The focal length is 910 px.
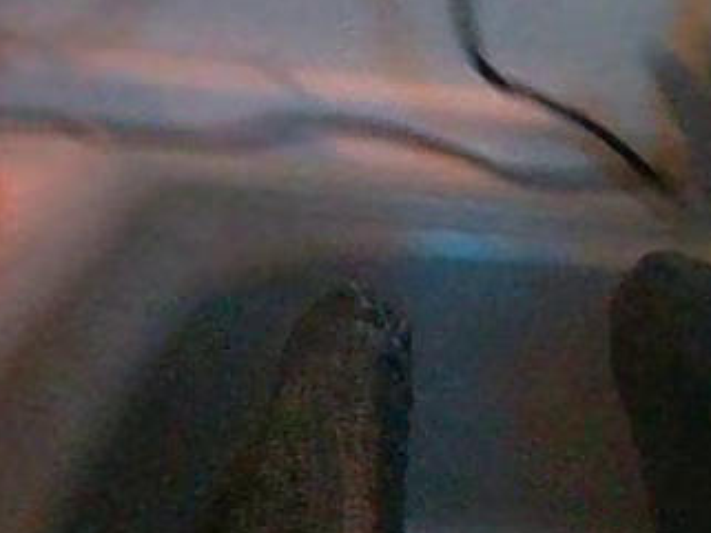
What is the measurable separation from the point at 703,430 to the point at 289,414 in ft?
0.113

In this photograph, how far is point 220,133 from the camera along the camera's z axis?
45.3 centimetres

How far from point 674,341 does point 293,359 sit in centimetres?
3.6

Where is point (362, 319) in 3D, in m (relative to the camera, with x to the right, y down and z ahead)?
(0.001, 0.005, 0.091)

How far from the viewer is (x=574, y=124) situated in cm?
44.4

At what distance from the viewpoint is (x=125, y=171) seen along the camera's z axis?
416 mm

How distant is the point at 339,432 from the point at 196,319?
25.7cm

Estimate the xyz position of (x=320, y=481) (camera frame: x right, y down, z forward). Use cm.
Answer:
(-0.3, 1.6, 6.7)

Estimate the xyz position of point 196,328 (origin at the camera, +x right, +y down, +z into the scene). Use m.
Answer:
(-0.055, 0.022, 0.321)

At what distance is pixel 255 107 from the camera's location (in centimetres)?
45.4

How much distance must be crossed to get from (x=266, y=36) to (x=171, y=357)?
0.205 m

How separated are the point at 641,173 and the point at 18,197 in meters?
0.288

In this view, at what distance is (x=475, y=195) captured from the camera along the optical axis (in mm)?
424

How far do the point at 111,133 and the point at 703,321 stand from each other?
15.94 inches

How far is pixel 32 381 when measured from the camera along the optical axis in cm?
25.7

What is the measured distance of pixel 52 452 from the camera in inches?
9.11

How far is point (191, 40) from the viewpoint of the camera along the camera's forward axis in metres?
0.449

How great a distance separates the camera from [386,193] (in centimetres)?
41.8
